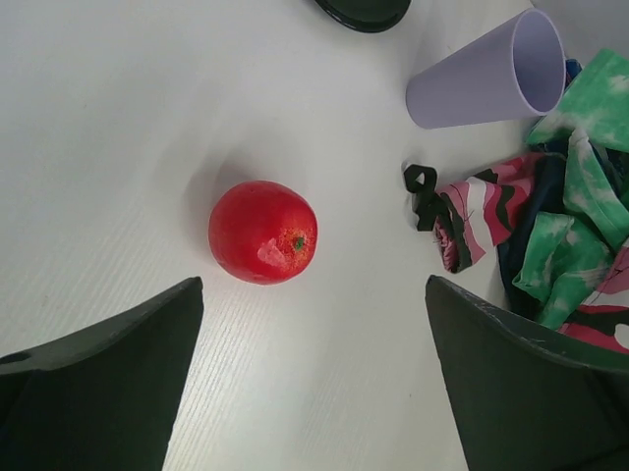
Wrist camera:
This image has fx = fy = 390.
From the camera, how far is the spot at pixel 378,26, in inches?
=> About 14.6 inches.
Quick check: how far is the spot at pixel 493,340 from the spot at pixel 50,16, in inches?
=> About 12.0 inches.
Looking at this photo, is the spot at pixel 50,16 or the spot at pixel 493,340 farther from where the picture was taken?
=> The spot at pixel 50,16.
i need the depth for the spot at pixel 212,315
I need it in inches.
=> About 12.0 inches.
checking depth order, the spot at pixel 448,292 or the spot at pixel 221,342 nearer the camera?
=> The spot at pixel 448,292.
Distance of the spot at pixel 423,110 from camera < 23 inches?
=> Yes.
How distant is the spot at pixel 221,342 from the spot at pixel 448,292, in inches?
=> About 9.1 inches.
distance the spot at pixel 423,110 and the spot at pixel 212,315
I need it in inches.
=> About 11.4 inches.
